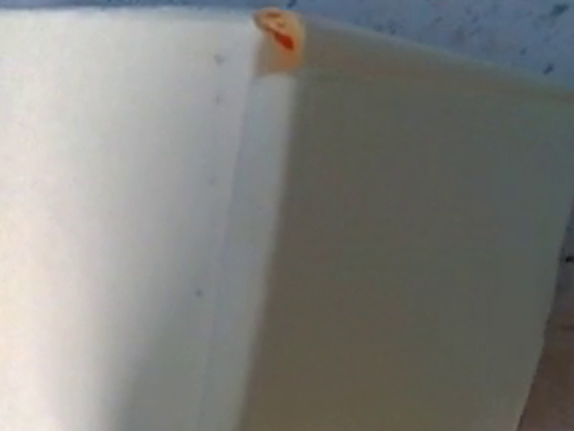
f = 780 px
Give me the range from the camera to the surface at (197,247).

7.6 cm.

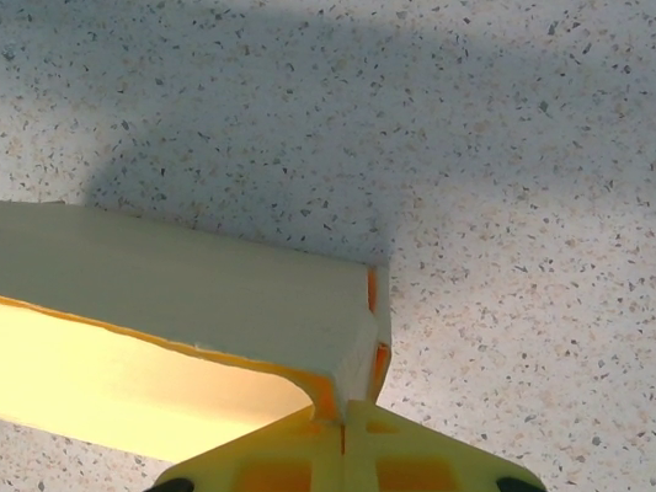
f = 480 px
Give me the range from the camera to the surface at (302,138).

21.7 cm.

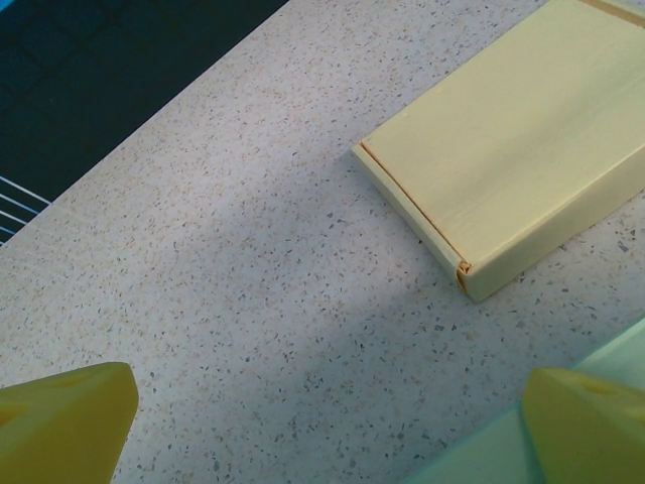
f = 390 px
Give me the range from the camera to the surface at (382,98).

29.8 cm.

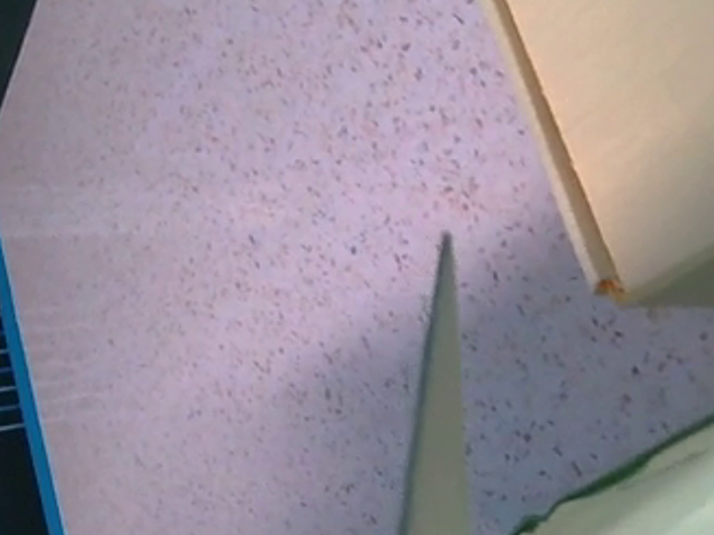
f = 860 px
Give me the range from the camera to the surface at (612,5).

17.2 cm.

